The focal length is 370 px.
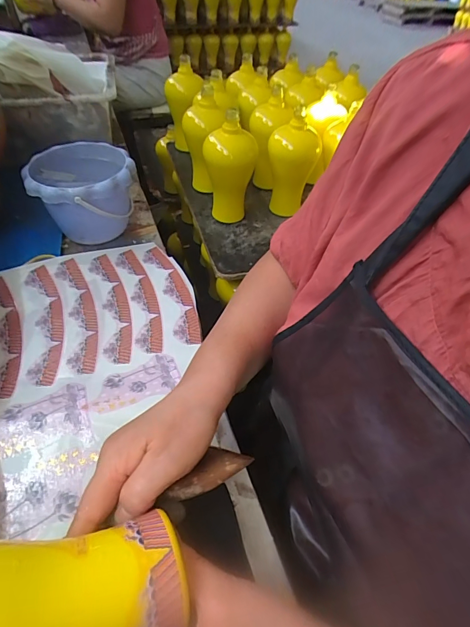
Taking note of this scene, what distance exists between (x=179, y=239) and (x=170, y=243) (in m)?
0.032

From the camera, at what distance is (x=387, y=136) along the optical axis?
0.761 feet

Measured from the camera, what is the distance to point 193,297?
0.533 m

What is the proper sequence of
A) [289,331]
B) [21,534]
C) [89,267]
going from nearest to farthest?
1. [289,331]
2. [21,534]
3. [89,267]

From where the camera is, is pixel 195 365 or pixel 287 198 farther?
pixel 287 198

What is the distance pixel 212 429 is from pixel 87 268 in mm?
383

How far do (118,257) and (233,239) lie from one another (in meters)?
0.253

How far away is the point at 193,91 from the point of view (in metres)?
0.912

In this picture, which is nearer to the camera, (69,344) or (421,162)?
(421,162)

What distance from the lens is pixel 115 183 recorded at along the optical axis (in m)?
0.522

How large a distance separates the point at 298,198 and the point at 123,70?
1.584 m

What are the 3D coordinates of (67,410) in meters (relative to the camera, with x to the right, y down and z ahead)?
(-0.174, 0.100, 0.387)

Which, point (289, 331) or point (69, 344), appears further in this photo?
point (69, 344)

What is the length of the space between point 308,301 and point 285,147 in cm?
50.7

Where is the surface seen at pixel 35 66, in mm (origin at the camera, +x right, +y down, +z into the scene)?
(-346, -429, 646)

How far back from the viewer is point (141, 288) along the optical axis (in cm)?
54.2

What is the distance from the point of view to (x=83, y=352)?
46.2cm

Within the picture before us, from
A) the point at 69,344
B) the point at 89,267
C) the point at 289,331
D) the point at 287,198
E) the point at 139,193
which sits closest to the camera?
the point at 289,331

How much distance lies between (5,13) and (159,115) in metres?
0.816

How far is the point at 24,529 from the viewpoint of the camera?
0.333m

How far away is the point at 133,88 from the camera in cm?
183.6

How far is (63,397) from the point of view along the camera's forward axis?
0.406 m

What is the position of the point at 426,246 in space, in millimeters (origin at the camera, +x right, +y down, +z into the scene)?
(112, -39, 218)
